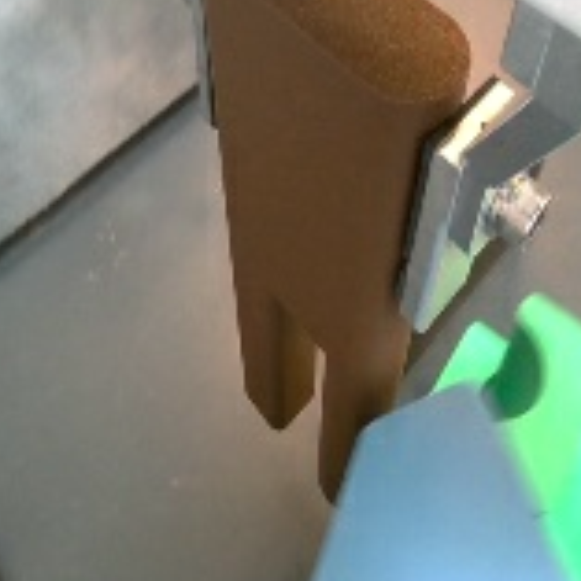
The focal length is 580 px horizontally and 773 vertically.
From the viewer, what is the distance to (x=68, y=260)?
0.37 m

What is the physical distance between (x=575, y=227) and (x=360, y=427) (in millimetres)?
251

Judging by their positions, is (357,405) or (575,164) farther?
(575,164)

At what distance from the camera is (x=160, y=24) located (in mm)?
418

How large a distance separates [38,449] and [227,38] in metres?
0.24

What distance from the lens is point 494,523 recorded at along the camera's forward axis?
13.8 centimetres

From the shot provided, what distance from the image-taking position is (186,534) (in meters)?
0.29

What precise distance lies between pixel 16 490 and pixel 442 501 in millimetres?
250

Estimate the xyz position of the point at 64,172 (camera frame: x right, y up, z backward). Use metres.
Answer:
(-0.152, 0.060, -0.389)

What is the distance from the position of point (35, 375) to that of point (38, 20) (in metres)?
0.18

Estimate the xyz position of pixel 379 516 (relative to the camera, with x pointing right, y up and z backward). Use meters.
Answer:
(0.021, -0.041, -0.140)

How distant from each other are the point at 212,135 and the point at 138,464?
0.633 ft

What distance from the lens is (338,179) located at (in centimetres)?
13.2

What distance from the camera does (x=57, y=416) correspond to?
0.33 metres

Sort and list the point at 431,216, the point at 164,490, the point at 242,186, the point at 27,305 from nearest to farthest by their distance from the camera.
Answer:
the point at 431,216 → the point at 242,186 → the point at 164,490 → the point at 27,305

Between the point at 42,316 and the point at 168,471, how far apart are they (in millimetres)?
117

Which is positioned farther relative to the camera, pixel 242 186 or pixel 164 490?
pixel 164 490

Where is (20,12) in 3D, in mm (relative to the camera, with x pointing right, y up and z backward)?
(-177, 136, -376)

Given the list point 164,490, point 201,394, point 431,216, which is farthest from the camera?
point 201,394

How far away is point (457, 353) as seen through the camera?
0.905ft

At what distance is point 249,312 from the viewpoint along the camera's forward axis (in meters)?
0.21

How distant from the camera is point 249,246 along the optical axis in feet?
0.60

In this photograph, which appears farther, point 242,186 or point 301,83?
point 242,186
